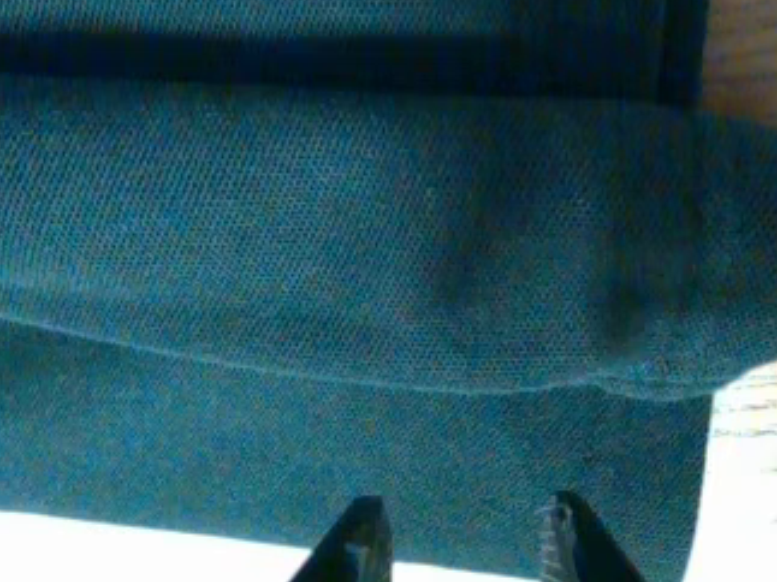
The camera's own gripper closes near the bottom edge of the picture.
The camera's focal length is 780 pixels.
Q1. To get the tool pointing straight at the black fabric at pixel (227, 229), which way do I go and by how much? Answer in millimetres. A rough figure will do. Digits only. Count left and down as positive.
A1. (+32, -33)

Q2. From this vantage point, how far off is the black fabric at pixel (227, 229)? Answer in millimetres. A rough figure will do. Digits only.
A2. 104

